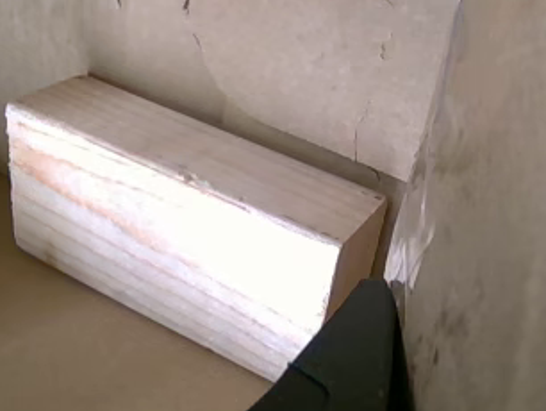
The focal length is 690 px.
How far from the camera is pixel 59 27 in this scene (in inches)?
10.75

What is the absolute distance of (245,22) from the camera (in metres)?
0.23

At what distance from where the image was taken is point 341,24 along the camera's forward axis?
0.716ft

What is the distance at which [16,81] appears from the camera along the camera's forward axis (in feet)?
0.95

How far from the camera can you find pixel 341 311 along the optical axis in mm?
91

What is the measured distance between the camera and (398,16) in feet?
0.68

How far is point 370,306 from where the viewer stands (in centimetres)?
9.2

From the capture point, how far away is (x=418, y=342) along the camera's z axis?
3.11 inches

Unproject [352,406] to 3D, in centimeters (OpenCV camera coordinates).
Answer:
(0.8, 1.9, 6.5)

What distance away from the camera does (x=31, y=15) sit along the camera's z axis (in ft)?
0.91
